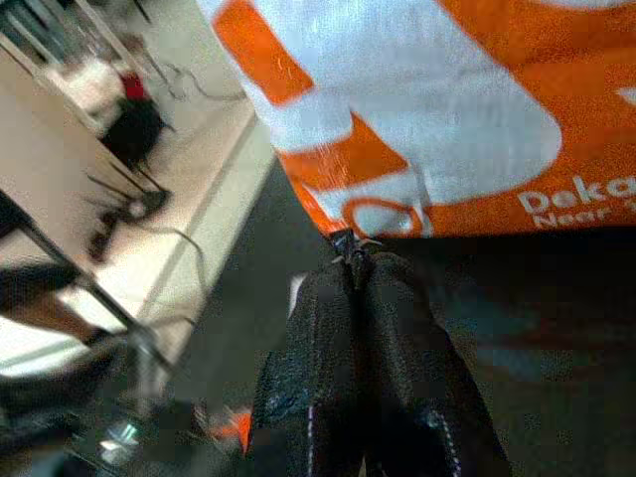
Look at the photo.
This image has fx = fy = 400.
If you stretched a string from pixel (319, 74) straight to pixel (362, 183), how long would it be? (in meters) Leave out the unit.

0.073

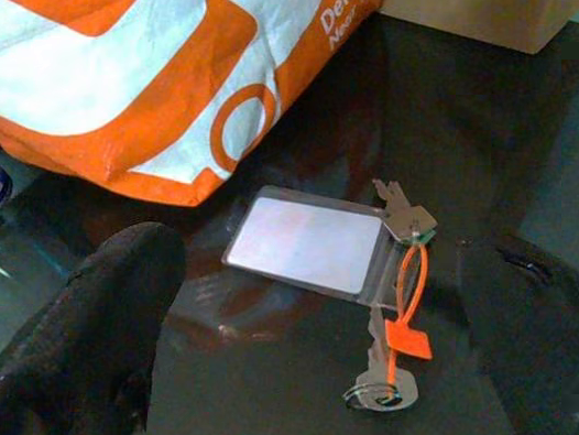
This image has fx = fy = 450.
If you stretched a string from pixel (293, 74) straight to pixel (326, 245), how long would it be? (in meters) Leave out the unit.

0.119

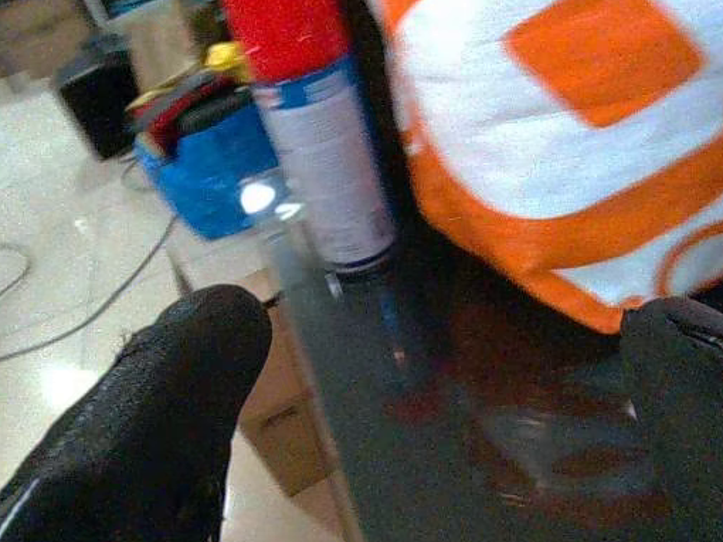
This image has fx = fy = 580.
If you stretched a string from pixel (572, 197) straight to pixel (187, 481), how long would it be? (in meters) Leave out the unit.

0.235

